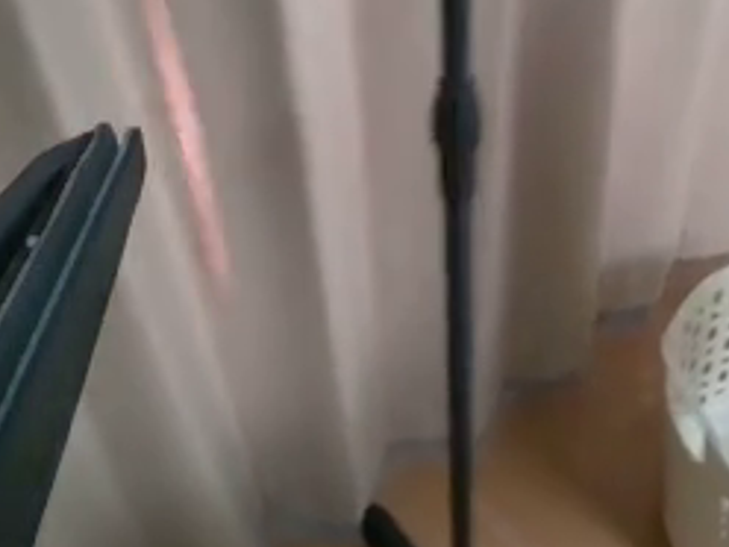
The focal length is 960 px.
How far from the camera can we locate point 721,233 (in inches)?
60.80

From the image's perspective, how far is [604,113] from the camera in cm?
107.7

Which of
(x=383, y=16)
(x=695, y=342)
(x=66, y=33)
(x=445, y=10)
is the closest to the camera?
(x=445, y=10)

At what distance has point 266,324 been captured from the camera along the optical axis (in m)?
1.02

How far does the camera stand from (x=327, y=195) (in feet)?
2.98

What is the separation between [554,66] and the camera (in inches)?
40.75

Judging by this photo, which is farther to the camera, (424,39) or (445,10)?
(424,39)

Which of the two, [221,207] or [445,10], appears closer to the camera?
[445,10]

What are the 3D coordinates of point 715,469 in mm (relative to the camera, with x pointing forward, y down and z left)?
(988, 199, -360)

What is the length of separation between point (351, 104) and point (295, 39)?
17.5 cm

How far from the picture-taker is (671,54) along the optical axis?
3.771 feet

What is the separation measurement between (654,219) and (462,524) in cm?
59.5

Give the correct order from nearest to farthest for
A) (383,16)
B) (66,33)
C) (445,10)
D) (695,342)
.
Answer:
1. (445,10)
2. (66,33)
3. (383,16)
4. (695,342)

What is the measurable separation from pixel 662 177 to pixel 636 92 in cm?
20.7

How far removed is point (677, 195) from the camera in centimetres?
136.0

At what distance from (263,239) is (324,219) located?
63 mm

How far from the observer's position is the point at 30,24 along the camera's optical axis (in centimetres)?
62.3

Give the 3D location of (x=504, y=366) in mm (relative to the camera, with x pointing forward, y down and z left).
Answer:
(1407, 131, -203)

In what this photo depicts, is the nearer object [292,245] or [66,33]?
[66,33]

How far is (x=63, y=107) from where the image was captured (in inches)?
26.56

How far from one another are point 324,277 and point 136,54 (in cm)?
30.8

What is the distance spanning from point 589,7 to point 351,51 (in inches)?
10.70

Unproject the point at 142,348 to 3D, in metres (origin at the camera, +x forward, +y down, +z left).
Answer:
(0.863, 0.063, 0.193)
